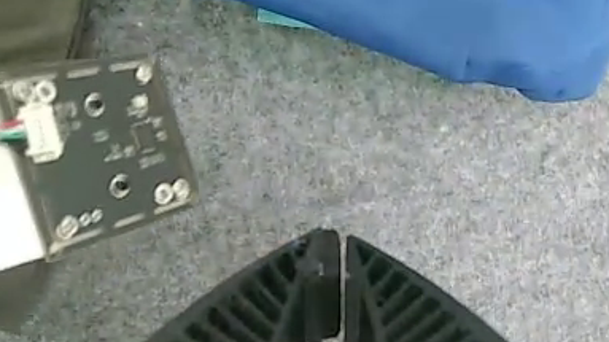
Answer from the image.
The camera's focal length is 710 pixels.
The width of the small circuit board is 3.9 centimetres.
The camera sees the small circuit board at a depth of 16.8 centimetres.
